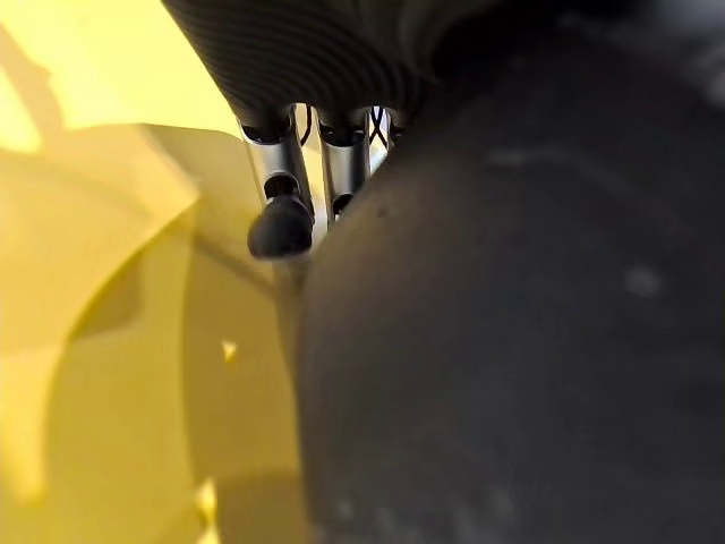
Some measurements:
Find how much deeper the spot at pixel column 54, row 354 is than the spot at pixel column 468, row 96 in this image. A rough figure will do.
7 centimetres.
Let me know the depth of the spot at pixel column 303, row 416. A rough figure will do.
7 centimetres.
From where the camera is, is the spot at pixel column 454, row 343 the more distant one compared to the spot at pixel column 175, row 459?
No.
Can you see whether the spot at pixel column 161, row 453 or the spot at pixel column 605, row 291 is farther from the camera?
The spot at pixel column 161, row 453.
